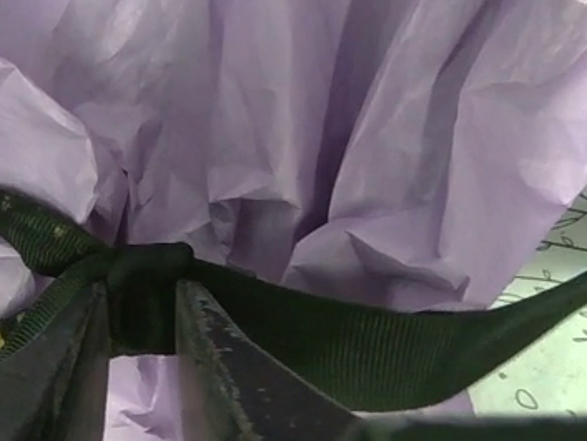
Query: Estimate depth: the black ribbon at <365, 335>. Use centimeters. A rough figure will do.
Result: The camera is 14 centimeters from the black ribbon at <365, 335>.
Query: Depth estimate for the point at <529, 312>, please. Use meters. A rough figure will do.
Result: I'd say 0.15 meters.
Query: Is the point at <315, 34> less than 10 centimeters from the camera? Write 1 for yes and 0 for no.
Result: 0
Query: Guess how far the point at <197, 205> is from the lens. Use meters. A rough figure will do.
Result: It's about 0.16 meters away.
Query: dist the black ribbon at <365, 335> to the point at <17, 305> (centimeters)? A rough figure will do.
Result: Best guess: 7 centimeters.
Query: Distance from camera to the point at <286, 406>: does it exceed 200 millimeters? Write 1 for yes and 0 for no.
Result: 0
